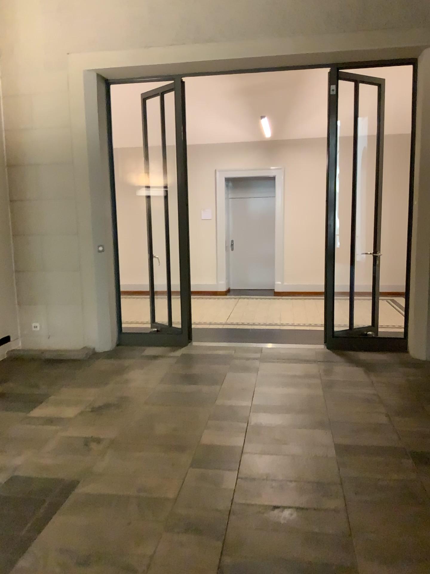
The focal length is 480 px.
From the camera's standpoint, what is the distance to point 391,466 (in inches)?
113

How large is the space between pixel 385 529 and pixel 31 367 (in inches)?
148

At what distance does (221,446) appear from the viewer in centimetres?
319

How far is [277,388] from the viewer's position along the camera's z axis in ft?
13.8

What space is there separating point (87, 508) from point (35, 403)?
5.50 ft

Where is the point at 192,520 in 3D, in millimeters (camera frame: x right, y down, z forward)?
(-109, 1218, 2426)

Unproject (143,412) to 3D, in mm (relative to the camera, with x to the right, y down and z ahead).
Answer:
(-559, 1040, 3762)

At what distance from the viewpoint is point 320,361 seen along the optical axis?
4938mm

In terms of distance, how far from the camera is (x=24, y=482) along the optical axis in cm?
282

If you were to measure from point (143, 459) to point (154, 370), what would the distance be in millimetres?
1761

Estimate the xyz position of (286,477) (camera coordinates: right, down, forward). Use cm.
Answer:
(42, 115, 278)

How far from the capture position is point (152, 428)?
3.48 metres

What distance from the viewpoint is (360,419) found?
353 centimetres

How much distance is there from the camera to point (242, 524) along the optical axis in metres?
2.38

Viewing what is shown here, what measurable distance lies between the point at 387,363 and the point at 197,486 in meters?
2.79

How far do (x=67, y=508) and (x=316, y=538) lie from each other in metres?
1.30

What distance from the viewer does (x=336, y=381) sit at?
4.34m
